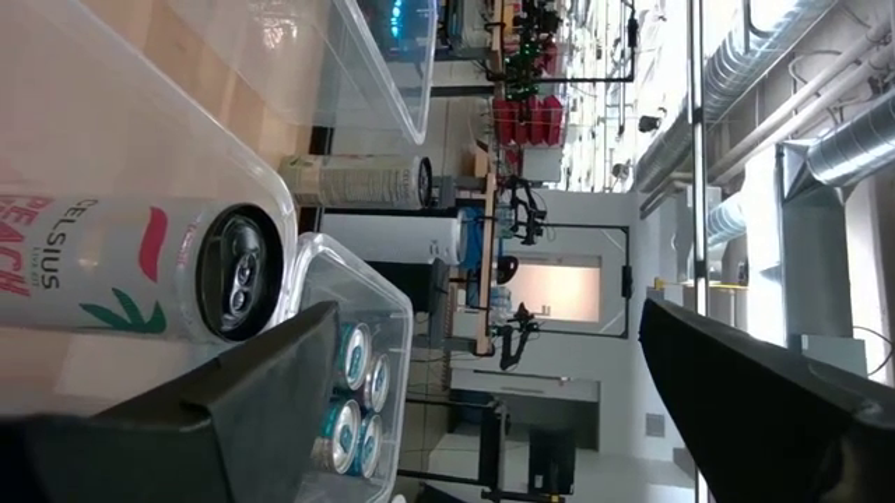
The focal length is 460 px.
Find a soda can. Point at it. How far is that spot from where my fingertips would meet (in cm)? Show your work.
Where the fingertips would meet: pixel (489, 325), depth ≈ 10.9 cm
Soda can: pixel (353, 361), depth ≈ 34.7 cm
Forward = object depth - fingertip depth = 34.7 - 10.9 = 23.8 cm
Right of the fingertips ≈ -8.1 cm
Down from the fingertips ≈ 6.8 cm
Total distance = √(forward² + right² + down²) = √(23.8² + (-8.1)² + 6.8²) = 26.0 cm
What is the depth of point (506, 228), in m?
3.445
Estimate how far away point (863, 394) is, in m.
0.063
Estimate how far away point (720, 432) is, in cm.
8.1
